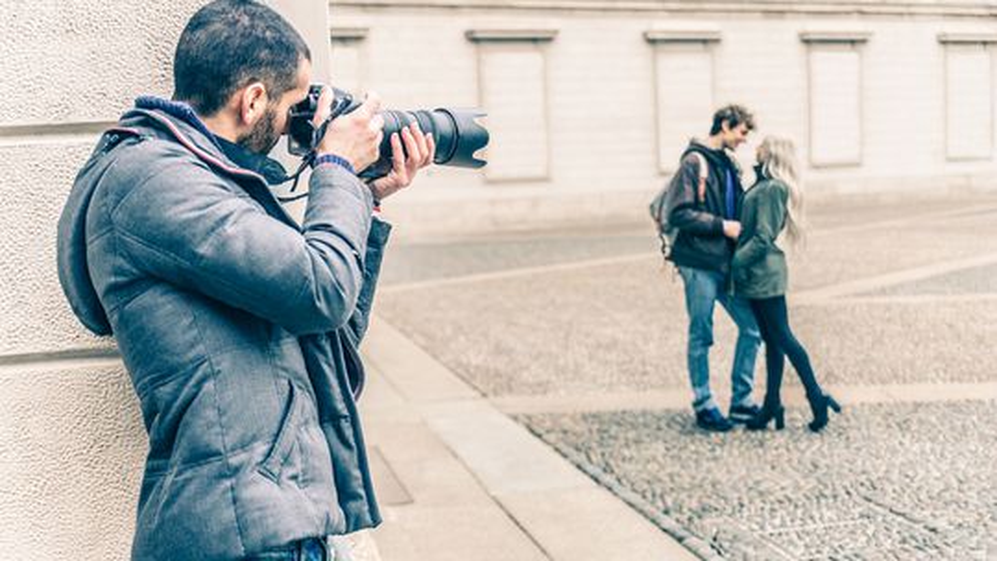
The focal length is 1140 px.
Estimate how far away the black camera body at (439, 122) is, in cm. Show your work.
Edge pixels: (286, 130), (486, 162)
Real span ≈ 36.7 cm
Span in pixels = sqrt((486 - 286)^2 + (162 - 130)^2) = 203 px
Distance = focal length * real span / span in pixels = 1140 * 36.7 / 203 = 206.1 cm
